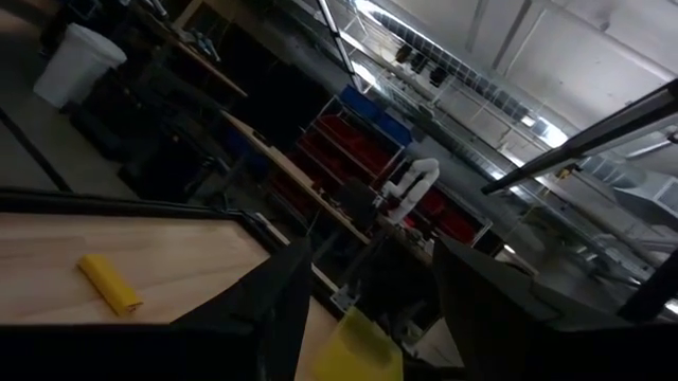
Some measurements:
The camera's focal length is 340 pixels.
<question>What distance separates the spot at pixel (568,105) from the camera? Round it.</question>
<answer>~323cm</answer>
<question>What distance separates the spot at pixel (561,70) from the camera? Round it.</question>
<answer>~291cm</answer>
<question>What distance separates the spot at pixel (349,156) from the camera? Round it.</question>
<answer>~415cm</answer>
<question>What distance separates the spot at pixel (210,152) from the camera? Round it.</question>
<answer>~265cm</answer>
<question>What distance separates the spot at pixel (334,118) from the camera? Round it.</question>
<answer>~429cm</answer>
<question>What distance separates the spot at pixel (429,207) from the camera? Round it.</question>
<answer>~388cm</answer>
